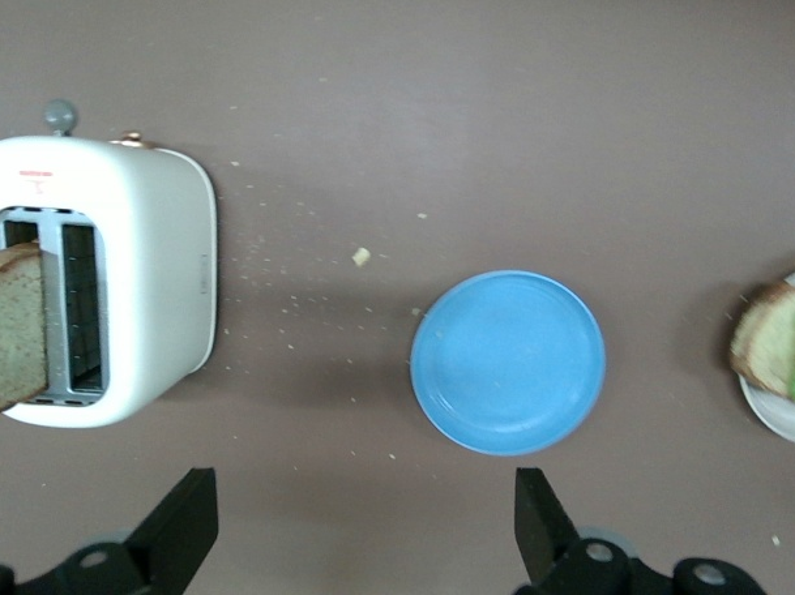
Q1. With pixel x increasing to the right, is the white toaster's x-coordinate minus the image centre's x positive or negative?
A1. negative

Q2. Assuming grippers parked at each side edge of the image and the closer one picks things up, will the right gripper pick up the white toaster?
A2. no

